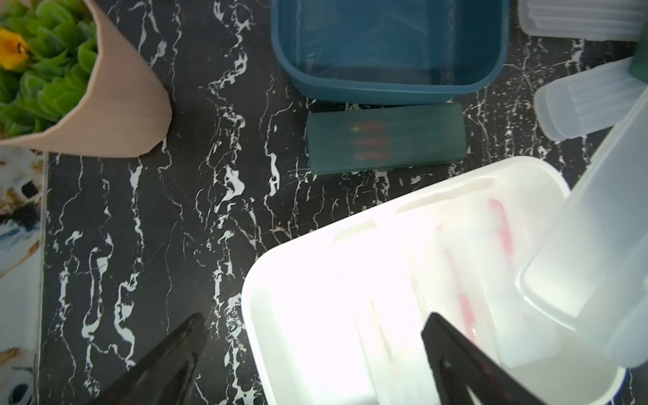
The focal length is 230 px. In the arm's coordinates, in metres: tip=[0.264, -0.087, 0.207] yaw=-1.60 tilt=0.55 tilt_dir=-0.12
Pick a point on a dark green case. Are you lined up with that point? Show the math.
Dark green case: at (385, 139)
Spot straight below the gripper: (308, 253)
Error right in the image ≈ 0.093 m
Error up in the image ≈ 0.131 m
Image right, in the arm's axes = (cos(yaw), sin(yaw)) = (cos(-1.60), sin(-1.60)) = (-0.029, -1.000)
Image up, in the arm's axes = (-sin(yaw), cos(yaw)) = (1.000, -0.029)
Move = error right × image right + error up × image up = 0.093 × (-0.029, -1.000) + 0.131 × (1.000, -0.029) = (0.128, -0.097) m
Target = tip + move = (0.264, -0.087) + (0.128, -0.097) = (0.392, -0.184) m
Length of the move = √(0.128² + (-0.097)²) = 0.161 m
Lined up (within 0.02 m)? 0.161 ≥ 0.02, so no
